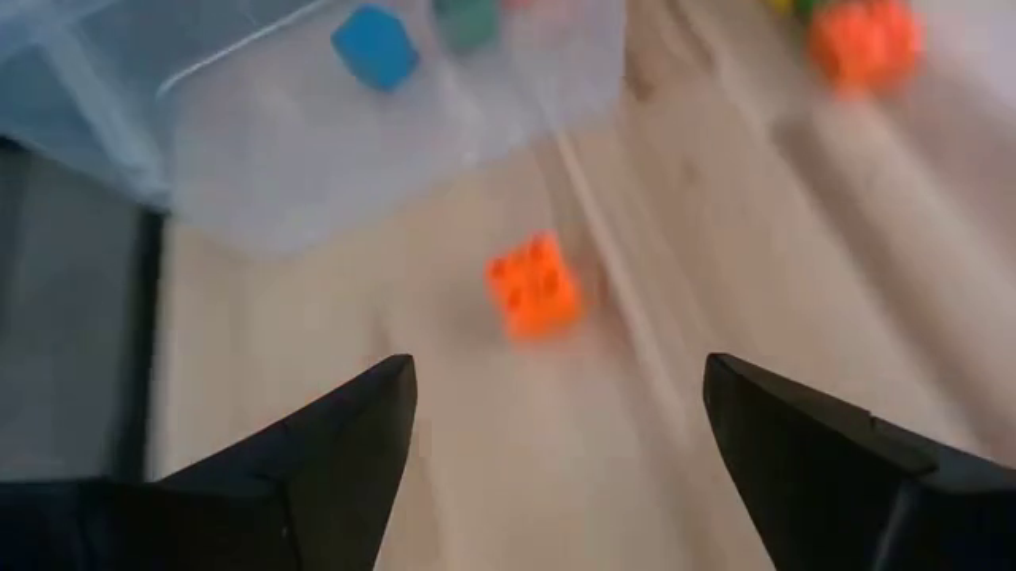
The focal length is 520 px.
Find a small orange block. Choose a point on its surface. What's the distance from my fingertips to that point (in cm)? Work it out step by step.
Where the fingertips would meet: pixel (568, 374), depth ≈ 10.9 cm
Small orange block: pixel (535, 286), depth ≈ 20.9 cm
Forward = object depth - fingertip depth = 20.9 - 10.9 = 10.0 cm
Right of the fingertips ≈ -0.4 cm
Down from the fingertips ≈ -1.8 cm
Distance = sqrt(forward^2 + right^2 + down^2) = sqrt(10.0^2 + (-0.4)^2 + (-1.8)^2) = 10.2 cm
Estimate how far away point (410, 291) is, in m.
0.25
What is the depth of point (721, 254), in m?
0.21
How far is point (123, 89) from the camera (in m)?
0.32
